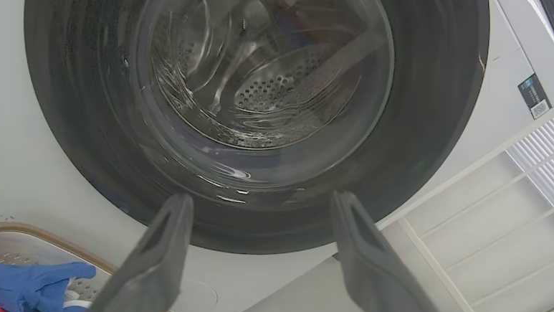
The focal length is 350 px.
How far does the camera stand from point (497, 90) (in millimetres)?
454

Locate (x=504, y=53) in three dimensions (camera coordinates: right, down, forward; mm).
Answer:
(277, -125, 431)

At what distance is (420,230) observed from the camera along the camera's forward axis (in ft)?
6.263

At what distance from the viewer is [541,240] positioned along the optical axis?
5.292ft

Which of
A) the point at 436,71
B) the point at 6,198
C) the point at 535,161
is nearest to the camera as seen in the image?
the point at 436,71

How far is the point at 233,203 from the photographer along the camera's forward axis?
0.492 metres

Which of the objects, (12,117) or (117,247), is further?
(117,247)

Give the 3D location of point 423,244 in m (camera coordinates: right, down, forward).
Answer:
(0.802, 0.488, 1.889)

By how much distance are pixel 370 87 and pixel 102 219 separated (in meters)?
0.427

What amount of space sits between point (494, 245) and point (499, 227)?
0.308 ft

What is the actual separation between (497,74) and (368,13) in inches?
7.50

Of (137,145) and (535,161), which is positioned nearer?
(137,145)

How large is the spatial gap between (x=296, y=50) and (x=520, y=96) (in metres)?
0.302

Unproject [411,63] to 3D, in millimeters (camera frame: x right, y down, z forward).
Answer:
(151, -104, 401)

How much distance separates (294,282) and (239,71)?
842mm

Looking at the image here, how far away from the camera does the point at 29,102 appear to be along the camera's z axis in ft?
1.384

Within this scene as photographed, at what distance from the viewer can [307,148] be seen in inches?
20.24

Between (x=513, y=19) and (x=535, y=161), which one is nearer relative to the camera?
(x=513, y=19)

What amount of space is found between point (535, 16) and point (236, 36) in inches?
14.08

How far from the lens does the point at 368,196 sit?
48.0 cm

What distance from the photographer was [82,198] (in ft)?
1.637

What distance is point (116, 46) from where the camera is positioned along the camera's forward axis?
0.396 metres

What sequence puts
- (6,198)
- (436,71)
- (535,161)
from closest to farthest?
(436,71) < (6,198) < (535,161)
